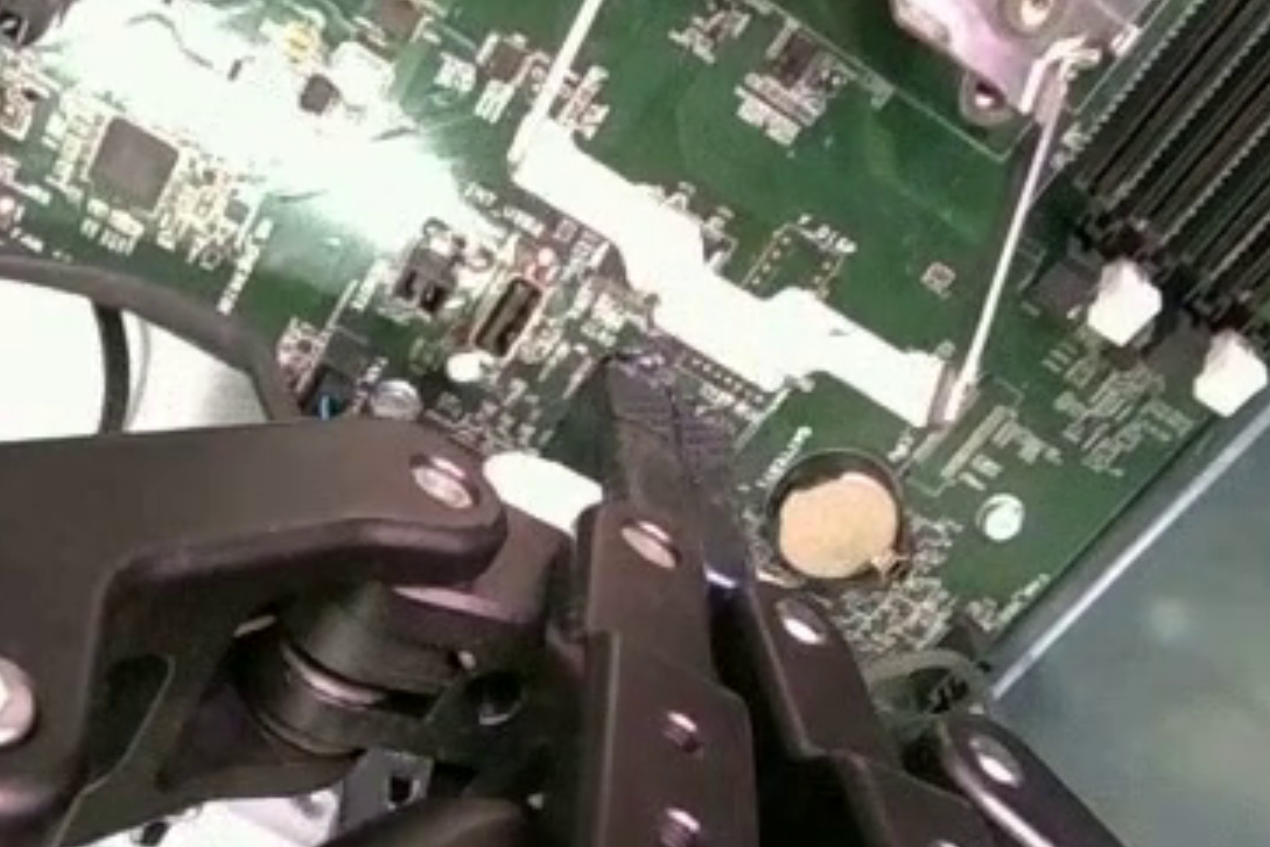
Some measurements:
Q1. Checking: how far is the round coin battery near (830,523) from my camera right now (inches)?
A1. 8.9 in

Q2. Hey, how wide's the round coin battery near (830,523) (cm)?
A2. 2.2 cm

